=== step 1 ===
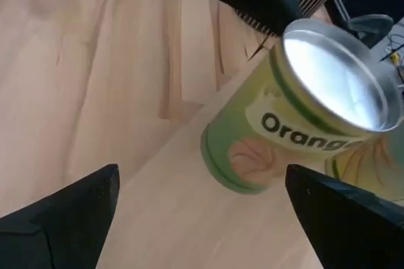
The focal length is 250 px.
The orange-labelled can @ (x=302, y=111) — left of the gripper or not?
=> no
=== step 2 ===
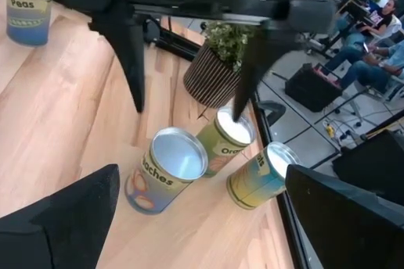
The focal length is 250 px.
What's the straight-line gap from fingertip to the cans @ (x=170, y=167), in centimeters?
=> 15.7
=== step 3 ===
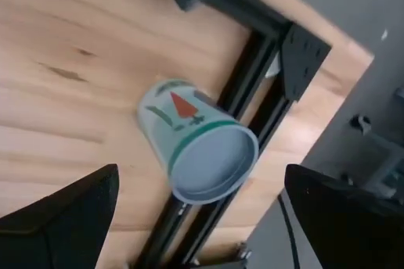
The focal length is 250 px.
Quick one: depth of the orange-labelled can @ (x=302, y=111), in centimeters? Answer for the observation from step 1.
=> 11.4
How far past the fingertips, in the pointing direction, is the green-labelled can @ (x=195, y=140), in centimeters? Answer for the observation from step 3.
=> 4.1
